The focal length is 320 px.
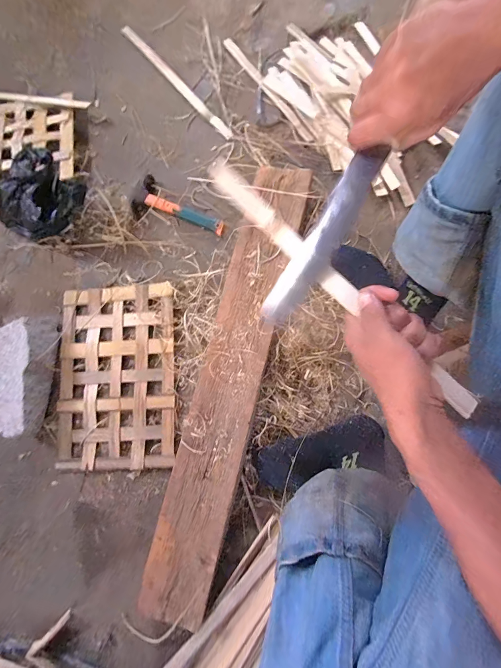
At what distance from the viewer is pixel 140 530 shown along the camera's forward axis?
22.50 inches

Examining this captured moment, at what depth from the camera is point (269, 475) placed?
573 mm

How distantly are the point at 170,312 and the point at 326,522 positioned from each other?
17.46 inches

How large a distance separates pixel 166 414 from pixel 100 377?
14.9cm

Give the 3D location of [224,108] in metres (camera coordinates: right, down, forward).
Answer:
(-0.060, -0.518, 0.725)

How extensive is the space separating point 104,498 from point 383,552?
1.574 feet

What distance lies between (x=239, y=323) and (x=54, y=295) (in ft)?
1.349

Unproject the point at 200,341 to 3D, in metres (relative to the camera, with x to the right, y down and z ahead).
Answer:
(-0.098, 0.015, 0.614)

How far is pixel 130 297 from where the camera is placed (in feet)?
2.095

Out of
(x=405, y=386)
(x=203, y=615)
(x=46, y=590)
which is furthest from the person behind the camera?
(x=46, y=590)

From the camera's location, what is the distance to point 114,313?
638 mm

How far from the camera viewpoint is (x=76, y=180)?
68.7cm

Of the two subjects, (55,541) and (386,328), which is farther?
(55,541)

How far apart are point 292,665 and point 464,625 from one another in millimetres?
160

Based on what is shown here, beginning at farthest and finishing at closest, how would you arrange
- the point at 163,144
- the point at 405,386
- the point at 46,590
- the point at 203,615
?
1. the point at 163,144
2. the point at 46,590
3. the point at 203,615
4. the point at 405,386

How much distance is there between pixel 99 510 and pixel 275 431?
0.356 metres

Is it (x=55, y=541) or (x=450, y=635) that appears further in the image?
(x=55, y=541)

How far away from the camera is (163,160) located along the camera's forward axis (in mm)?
698

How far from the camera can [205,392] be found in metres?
0.560

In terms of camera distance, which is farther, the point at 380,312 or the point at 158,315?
the point at 158,315

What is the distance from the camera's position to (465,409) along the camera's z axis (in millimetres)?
275

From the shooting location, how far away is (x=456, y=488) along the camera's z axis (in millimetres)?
246

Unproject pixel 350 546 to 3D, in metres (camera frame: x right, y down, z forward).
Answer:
(0.113, 0.240, 0.357)
